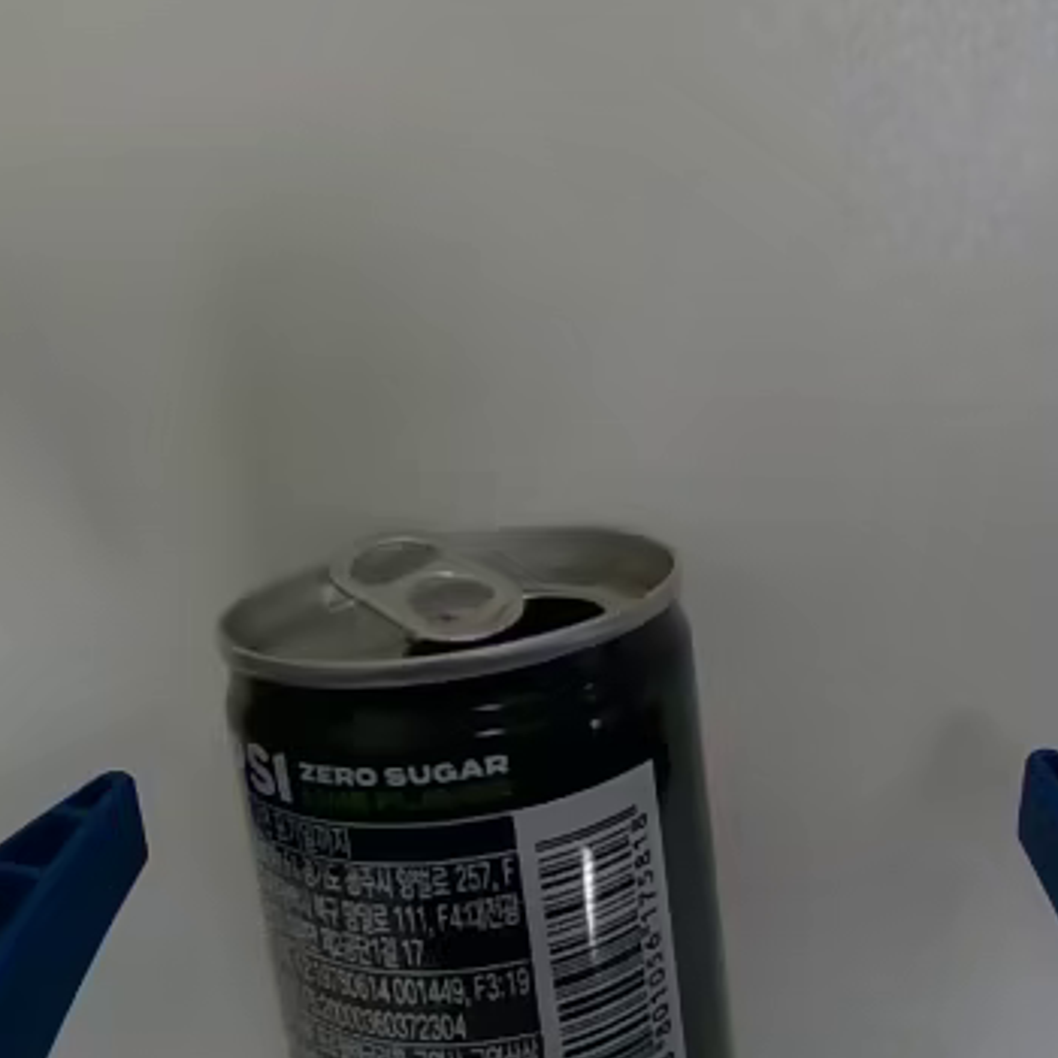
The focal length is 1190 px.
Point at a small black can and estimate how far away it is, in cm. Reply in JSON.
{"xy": [491, 938], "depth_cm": 11.6}
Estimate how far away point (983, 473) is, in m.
0.152
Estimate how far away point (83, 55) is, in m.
0.156
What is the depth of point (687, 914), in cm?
12.9
